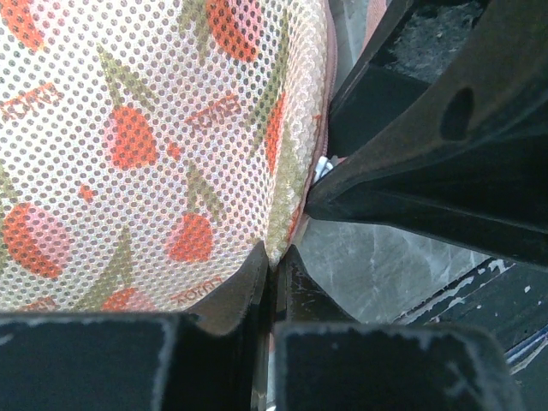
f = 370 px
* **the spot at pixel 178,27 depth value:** 13 cm.
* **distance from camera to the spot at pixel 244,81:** 14 cm.
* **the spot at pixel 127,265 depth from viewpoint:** 15 cm.
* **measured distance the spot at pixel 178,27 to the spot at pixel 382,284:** 16 cm.
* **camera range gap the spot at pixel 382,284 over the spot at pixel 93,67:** 7 cm.
